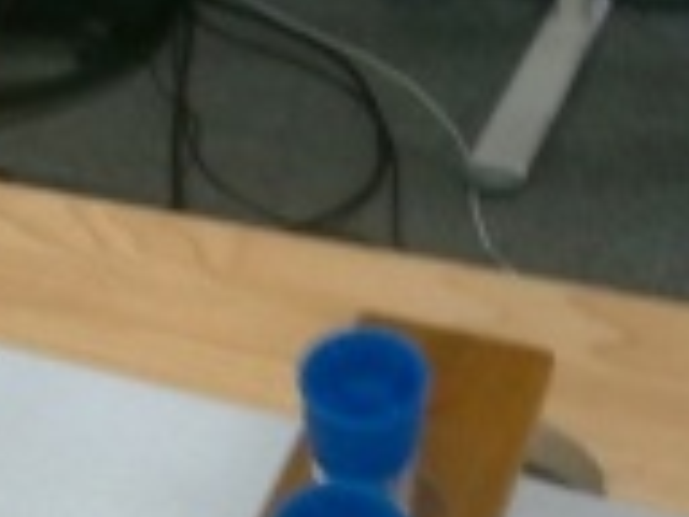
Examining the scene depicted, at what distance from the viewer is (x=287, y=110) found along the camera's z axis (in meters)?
1.616

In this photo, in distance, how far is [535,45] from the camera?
1640mm

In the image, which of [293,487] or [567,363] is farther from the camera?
[567,363]

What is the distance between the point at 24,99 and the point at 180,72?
229 mm

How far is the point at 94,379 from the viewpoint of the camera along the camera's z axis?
329 mm

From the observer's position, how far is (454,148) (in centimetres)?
152.8

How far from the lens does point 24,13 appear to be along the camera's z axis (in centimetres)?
156.9

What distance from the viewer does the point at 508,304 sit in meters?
0.380

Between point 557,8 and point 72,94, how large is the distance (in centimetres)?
67.0

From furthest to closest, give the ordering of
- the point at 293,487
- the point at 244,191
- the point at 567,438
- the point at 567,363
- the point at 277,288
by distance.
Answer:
the point at 244,191 > the point at 277,288 > the point at 567,363 > the point at 567,438 > the point at 293,487

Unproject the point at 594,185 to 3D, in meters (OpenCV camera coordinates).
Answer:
(0.282, -0.081, 1.461)

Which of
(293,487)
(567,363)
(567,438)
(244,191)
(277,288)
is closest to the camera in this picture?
(293,487)

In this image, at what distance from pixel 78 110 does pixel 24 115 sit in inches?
3.02

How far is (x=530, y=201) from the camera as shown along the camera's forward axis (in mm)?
1443

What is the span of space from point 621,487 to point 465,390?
0.133 meters

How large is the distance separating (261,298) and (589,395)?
0.106 m

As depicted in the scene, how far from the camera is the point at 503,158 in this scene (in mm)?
1446

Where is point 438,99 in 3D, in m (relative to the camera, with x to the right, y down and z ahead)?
(0.114, -0.205, 1.614)

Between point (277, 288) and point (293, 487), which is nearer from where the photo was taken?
point (293, 487)

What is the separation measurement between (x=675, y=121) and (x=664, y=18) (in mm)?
243

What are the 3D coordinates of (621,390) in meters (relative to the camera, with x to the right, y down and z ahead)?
(0.076, 0.038, 0.350)

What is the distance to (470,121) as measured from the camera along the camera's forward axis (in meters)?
1.573

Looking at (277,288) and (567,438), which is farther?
(277,288)
